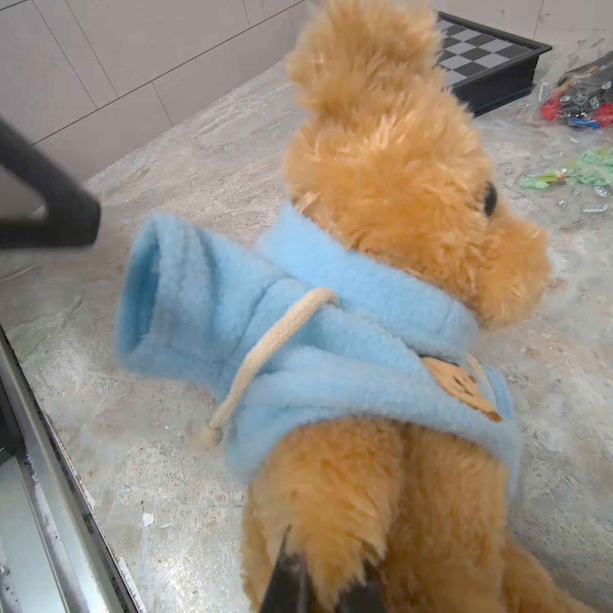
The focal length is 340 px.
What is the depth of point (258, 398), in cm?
9.6
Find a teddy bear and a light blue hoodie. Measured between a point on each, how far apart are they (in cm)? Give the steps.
Teddy bear: pixel (323, 324), depth ≈ 10.3 cm
Light blue hoodie: pixel (207, 290), depth ≈ 10.3 cm
Difference across the image ≈ 3.6 cm
Depth difference = 10.3 − 10.3 = 0.0 cm
Distance = √(difference across the image² + depth difference²) = √(3.6² + 0.0²) = 3.6 cm
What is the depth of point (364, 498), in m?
0.077
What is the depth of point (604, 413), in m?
0.198
